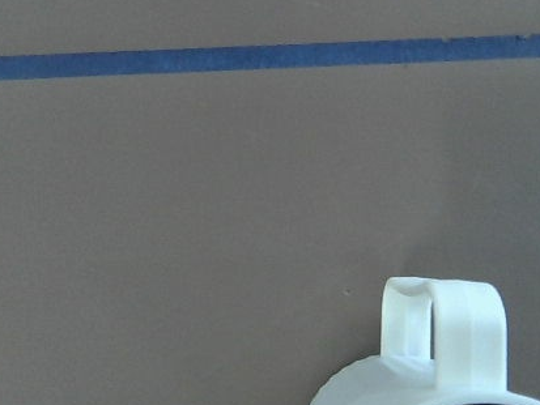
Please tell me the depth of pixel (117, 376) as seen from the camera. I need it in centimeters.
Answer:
About 23.7 cm from the camera.
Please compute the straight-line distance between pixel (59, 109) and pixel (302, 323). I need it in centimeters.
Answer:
I get 13.1 cm.
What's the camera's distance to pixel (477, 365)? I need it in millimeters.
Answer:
195 mm, roughly.
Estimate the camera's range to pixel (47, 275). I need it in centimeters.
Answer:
It's about 24.1 cm away.
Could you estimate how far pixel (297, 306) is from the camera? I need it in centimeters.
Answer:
24.1 cm, roughly.
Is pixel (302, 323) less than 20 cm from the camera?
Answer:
no
